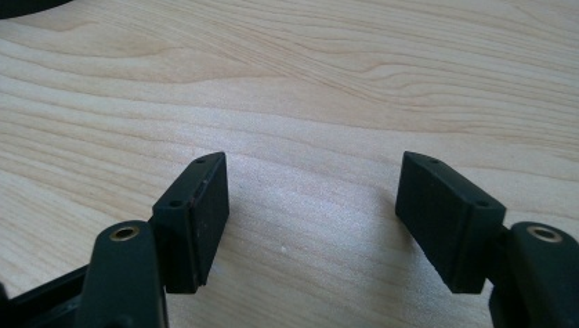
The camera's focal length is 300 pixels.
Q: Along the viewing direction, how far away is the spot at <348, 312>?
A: The distance between the lens and the spot at <348, 312> is 91 millimetres.
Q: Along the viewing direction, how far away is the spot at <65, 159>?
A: The distance between the lens and the spot at <65, 159> is 115 millimetres.
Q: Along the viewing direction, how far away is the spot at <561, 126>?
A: The distance between the lens and the spot at <561, 126> is 123 millimetres.
